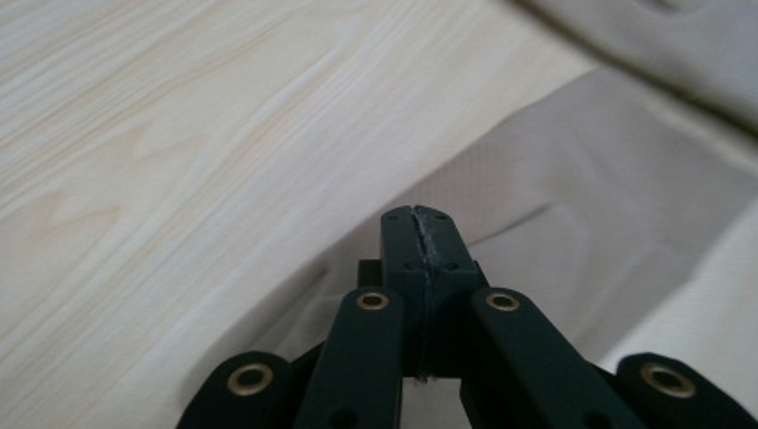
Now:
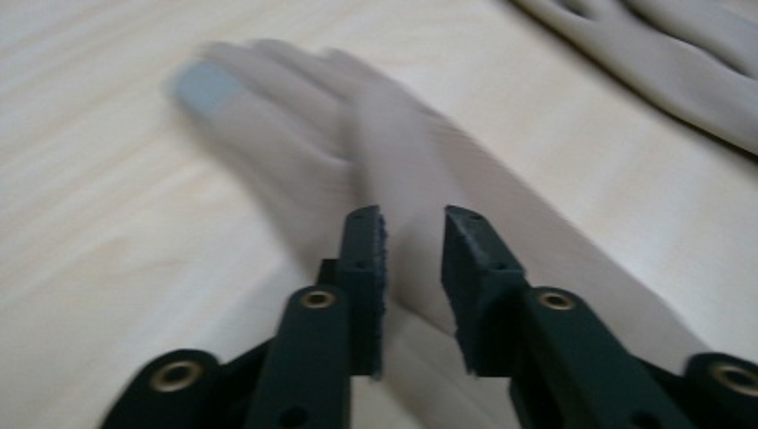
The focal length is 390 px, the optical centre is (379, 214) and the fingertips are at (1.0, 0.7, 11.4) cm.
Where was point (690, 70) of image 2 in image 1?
[614, 9]
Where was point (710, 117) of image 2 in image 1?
[631, 49]
